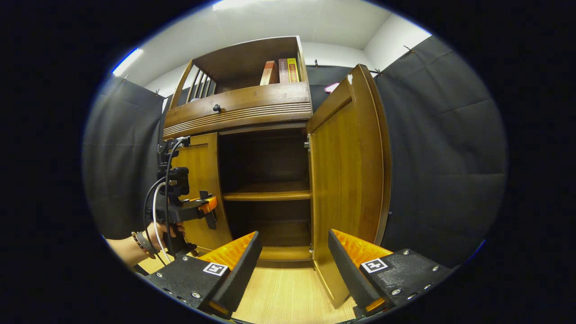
### Compute the depth of the brown wooden shoe cabinet seen at (238, 110) in camera coordinates. In mm, please.
around 391 mm

### Is the camera closer to the small dark knob seen at (217, 108) than to pixel (286, 169)? Write 1 for yes and 0 for no.
1

### Which has the larger distance to the camera, pixel (313, 74) or the wooden shelf seen at (267, 194)?
pixel (313, 74)

### In terms of distance to the camera, which is greater: pixel (278, 77) or pixel (226, 260)?
pixel (278, 77)

### What's the camera depth reading for pixel (251, 128), in mm?
around 399 mm

### Depth difference? pixel (271, 166) vs. pixel (214, 150). In mm, please.
around 401 mm

### From the brown wooden shoe cabinet seen at (238, 110), how far is the wooden shelf seen at (267, 194), in mm?
around 315 mm

